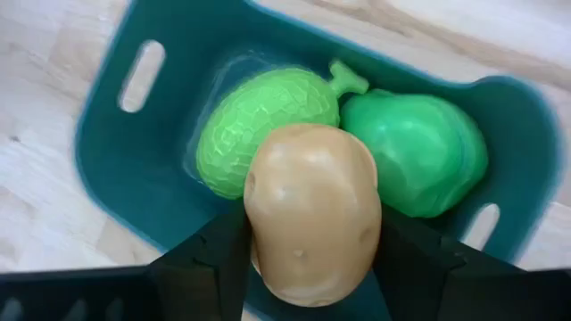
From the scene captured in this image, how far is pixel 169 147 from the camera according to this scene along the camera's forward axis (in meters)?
0.150

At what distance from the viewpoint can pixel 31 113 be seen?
0.196 m

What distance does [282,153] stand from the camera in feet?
0.263

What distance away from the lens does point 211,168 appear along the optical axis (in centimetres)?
11.5

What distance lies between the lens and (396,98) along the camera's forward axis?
10.6 centimetres

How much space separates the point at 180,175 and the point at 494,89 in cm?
13.9

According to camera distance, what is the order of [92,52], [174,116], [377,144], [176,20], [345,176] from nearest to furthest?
1. [345,176]
2. [377,144]
3. [176,20]
4. [174,116]
5. [92,52]

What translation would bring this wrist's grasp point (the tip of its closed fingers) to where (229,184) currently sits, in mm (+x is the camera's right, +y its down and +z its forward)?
(-33, -11, 6)

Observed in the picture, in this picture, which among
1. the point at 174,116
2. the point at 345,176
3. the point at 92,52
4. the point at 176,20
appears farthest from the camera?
the point at 92,52

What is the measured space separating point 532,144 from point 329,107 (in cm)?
6.4

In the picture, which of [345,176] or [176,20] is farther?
[176,20]

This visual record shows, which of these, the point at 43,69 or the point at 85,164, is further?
the point at 43,69

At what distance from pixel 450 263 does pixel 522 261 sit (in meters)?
0.101

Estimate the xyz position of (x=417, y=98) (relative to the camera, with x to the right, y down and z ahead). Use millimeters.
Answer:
(46, -23, 102)

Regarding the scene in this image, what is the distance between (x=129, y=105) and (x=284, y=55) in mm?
103

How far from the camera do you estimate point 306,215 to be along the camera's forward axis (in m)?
0.075

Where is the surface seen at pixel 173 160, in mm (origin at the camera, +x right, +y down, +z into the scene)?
(-60, -2, 152)

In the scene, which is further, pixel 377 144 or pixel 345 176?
pixel 377 144

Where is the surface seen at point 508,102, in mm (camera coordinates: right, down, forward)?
(68, -19, 88)

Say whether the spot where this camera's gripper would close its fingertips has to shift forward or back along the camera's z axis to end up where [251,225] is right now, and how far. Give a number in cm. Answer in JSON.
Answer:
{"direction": "back", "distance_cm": 2.4}

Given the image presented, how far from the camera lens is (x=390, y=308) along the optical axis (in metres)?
0.085

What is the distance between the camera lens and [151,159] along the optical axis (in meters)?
0.140

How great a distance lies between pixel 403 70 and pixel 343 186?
56mm

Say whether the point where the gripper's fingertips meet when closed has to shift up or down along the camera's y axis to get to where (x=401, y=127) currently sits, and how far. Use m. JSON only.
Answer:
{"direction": "up", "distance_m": 0.031}

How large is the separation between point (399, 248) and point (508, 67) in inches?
4.42

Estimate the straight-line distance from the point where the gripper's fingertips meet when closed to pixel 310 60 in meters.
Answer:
0.073

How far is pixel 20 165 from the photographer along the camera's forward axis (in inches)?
7.74
